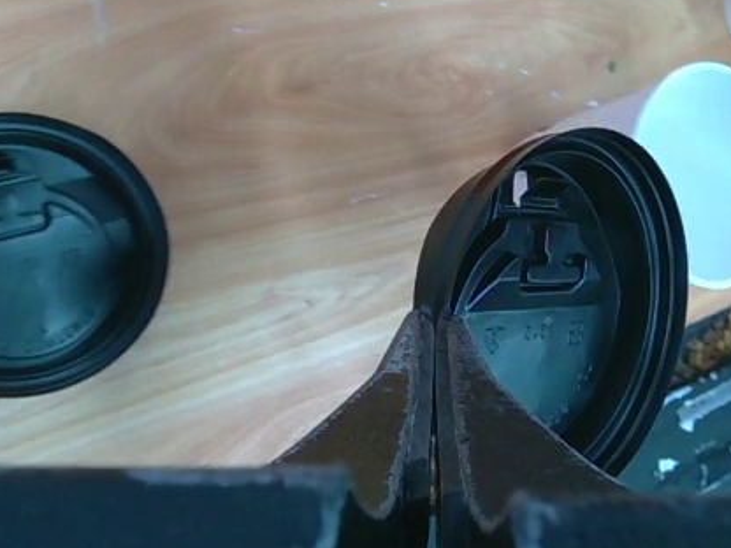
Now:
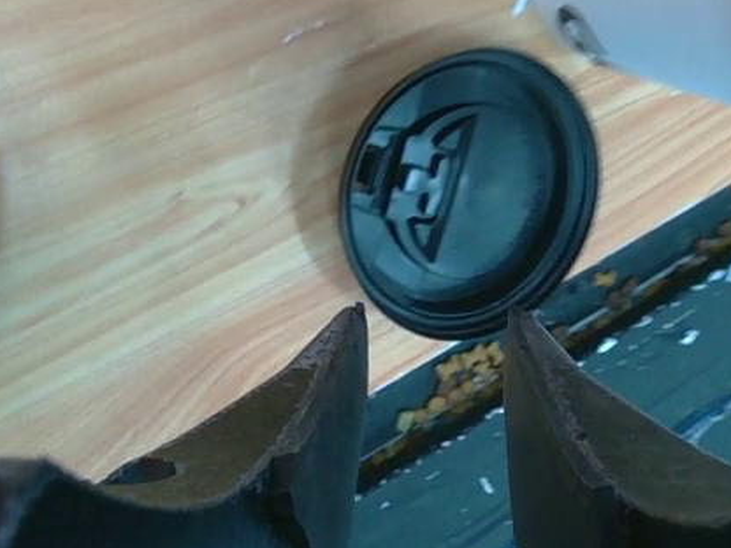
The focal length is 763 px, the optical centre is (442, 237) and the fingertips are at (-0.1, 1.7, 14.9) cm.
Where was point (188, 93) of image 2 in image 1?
[291, 225]
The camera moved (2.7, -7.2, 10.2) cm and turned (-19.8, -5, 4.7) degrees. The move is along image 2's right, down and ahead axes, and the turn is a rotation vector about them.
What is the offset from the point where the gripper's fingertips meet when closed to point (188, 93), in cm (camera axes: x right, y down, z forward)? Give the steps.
Same point in image 1: (291, 225)
Lens distortion: small
Corrected for the turn = (291, 225) rotated by (19.8, 5, -4.7) degrees = (340, -38)
Shift in x = 340 − 188 = 152 px
Pixels from centre = 340 − 442 = -102 px
Depth = (focal length × move right − pixels from centre × move ahead) / shift = (763 × 2.7 − (-102) × 10.2) / 152 = (2060.1 − (-1040.4)) / 152 = 3100.5 / 152 = 20.4 cm
Right of the camera = (x − centre x) × depth / focal length = (188 − 442) × 20.4 / 763 = -6.8 cm
Down from the camera = (y − centre y) × depth / focal length = (93 − 237) × 20.4 / 763 = -3.9 cm
From the fingertips = (right, down, depth) − fingertips = (-6.8, -3.9, 20.4) − (-0.1, 1.7, 14.9) = (-6.7, -5.6, 5.5) cm
Is that point where the fingertips would close? no
